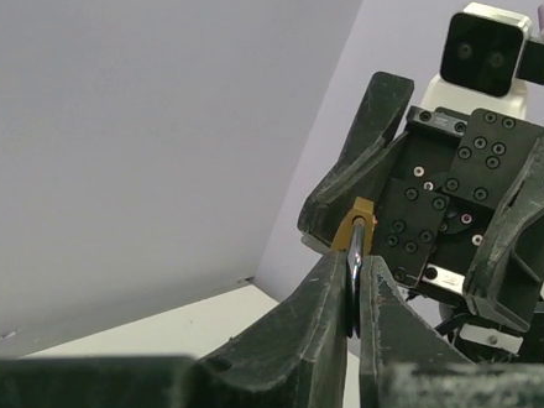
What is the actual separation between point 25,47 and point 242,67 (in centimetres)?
30.7

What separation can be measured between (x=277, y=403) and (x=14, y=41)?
596mm

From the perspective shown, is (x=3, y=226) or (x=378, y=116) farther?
(x=3, y=226)

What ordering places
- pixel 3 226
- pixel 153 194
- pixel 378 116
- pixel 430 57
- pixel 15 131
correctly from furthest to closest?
pixel 430 57 → pixel 153 194 → pixel 3 226 → pixel 15 131 → pixel 378 116

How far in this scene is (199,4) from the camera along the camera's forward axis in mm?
695

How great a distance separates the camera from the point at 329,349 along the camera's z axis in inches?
3.45

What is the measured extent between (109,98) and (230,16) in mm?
196

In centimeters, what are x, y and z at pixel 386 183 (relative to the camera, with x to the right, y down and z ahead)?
(5.9, -1.0, 27.1)

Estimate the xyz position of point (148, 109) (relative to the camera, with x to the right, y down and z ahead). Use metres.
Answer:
(-0.151, -0.120, 0.722)

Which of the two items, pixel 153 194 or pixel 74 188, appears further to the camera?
pixel 153 194

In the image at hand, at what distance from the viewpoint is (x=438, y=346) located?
80 mm

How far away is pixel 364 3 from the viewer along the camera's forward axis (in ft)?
3.080

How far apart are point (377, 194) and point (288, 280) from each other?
2.733 ft

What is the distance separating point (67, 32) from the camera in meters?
0.596

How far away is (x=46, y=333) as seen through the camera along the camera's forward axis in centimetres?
76.6

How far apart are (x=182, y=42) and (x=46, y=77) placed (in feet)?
0.566

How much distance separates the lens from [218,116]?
82.0 centimetres

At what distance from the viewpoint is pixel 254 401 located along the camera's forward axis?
44 mm

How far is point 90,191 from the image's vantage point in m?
0.718

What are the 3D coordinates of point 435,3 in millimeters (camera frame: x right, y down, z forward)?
(273, -337, 862)

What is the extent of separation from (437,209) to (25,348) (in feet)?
2.082

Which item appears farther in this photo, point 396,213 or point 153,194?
point 153,194

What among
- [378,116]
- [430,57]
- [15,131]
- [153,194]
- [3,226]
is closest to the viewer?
[378,116]
